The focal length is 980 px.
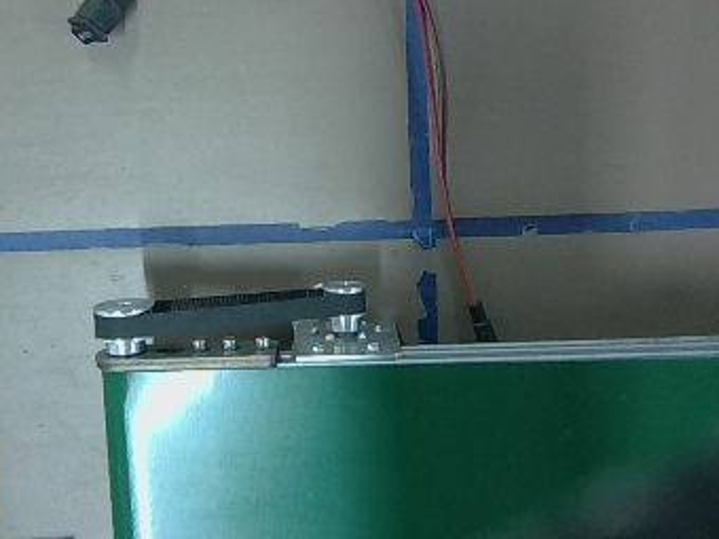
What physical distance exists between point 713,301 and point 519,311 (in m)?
0.097

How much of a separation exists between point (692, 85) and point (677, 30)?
0.028m

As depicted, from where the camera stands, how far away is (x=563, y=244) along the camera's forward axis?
0.502m

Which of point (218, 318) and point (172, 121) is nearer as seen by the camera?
point (218, 318)

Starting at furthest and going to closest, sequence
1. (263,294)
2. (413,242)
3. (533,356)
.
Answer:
(413,242) → (263,294) → (533,356)

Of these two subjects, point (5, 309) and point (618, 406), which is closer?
point (618, 406)

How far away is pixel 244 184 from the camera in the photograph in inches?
19.38

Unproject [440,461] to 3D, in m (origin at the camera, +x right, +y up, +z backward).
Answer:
(0.036, -0.085, -0.446)

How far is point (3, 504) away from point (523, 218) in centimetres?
31.3

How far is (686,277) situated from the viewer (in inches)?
19.94

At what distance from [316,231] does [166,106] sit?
0.323 feet

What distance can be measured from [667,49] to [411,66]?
12.5 centimetres

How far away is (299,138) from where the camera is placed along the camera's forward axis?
488mm

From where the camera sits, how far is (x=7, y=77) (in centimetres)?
47.9

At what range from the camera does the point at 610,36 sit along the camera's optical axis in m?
0.483

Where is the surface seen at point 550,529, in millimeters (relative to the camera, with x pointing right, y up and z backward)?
(85, -115, -452)

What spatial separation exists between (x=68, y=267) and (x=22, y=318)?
37 millimetres

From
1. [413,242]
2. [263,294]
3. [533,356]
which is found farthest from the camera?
[413,242]

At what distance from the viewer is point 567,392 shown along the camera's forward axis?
0.440 meters

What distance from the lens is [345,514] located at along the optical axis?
44.9 cm

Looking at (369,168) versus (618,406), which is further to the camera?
(369,168)

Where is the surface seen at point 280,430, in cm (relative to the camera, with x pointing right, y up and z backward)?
(-3.6, -7.1, -44.2)

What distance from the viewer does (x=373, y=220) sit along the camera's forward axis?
49.7 centimetres
